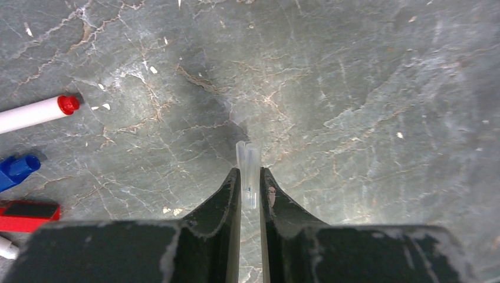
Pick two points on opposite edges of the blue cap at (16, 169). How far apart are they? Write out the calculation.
Physical span ≈ 1.4 cm
Edge pixels: (10, 156), (22, 181)
Apparent span = √((22 − 10)² + (181 − 156)²) = 28 px
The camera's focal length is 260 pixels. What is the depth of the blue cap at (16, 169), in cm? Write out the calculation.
Depth = focal length × physical span ÷ apparent span = 260 × 1.4 ÷ 28 = 13.0 cm
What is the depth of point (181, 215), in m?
0.171
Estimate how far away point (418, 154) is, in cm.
19.0
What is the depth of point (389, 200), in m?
0.205
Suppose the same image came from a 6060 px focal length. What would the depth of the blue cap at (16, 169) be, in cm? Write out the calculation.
Depth = focal length × physical span ÷ apparent span = 6060 × 1.4 ÷ 28 = 303.0 cm
